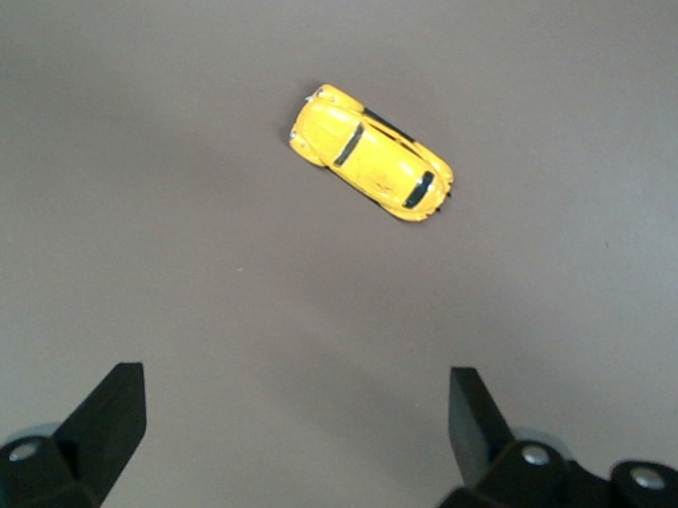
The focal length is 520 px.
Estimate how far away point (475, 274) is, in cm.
35.0
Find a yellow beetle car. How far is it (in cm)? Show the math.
Pixel: (336, 133)
Endpoints: (302, 111), (443, 201)
Size in pixels = sqrt((443 - 302)**2 + (201 - 111)**2) = 167 px
Physical size ~ 10.4 cm
Depth = focal length * physical size / size in pixels = 520 * 10.4 / 167 = 32.4 cm
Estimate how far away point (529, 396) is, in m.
0.360
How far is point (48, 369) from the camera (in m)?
0.385
